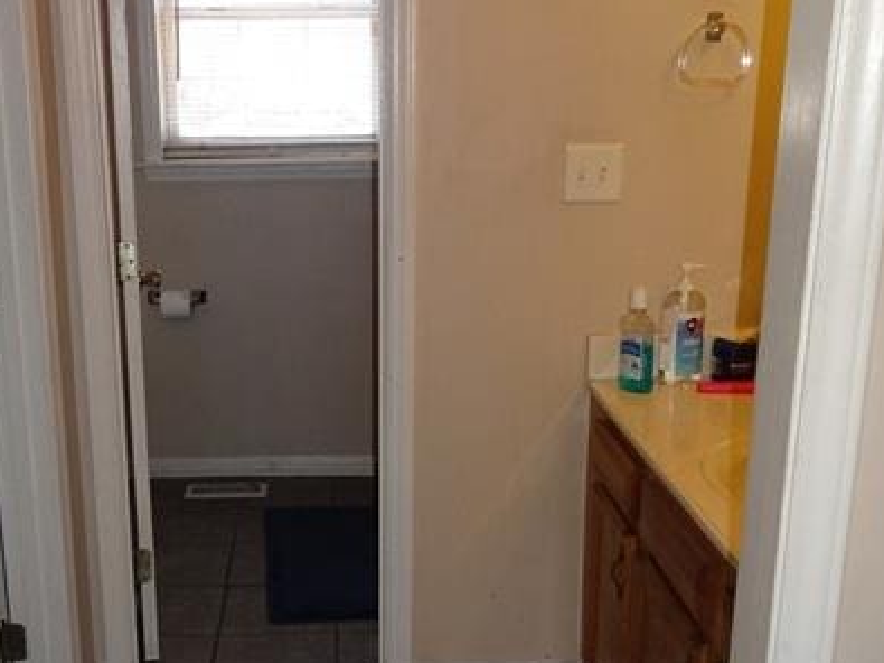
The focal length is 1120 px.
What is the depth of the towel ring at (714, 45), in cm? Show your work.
Edge pixels: (674, 58), (754, 58)
Physical size ~ 17.3 cm
Size in pixels = 754 - 674 = 80 px
Depth = focal length * physical size / size in pixels = 1120 * 17.3 / 80 = 242.2 cm
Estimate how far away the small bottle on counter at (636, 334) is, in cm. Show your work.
Edge pixels: (636, 287), (636, 394)
Physical size ~ 24.0 cm
Size in pixels = 394 - 287 = 107 px
Depth = focal length * physical size / size in pixels = 1120 * 24.0 / 107 = 251.2 cm
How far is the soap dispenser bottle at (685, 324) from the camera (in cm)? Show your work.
Edge pixels: (684, 263), (683, 383)
Physical size ~ 27.0 cm
Size in pixels = sqrt((684 - 683)**2 + (383 - 263)**2) = 120 px
Depth = focal length * physical size / size in pixels = 1120 * 27.0 / 120 = 252.0 cm
